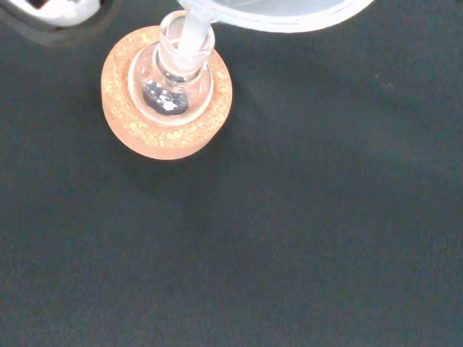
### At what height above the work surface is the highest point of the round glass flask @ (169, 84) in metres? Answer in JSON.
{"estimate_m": 0.096}

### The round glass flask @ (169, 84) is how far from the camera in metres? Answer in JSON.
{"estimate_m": 0.240}

